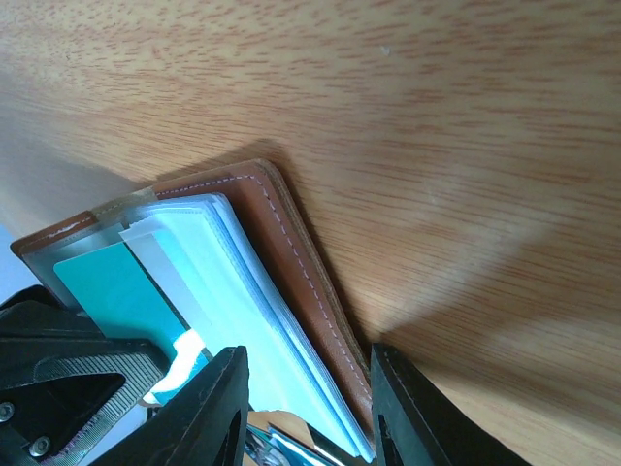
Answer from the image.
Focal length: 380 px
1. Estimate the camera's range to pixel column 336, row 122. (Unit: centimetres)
Maybe 6.3 centimetres.
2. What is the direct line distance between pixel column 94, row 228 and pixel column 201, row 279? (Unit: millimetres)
~56 millimetres
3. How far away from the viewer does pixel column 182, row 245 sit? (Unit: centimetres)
I'd estimate 10.9 centimetres.
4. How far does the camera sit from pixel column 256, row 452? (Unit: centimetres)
It's about 27.7 centimetres away.
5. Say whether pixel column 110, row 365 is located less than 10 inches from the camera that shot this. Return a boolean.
true
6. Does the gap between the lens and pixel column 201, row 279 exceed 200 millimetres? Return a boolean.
false
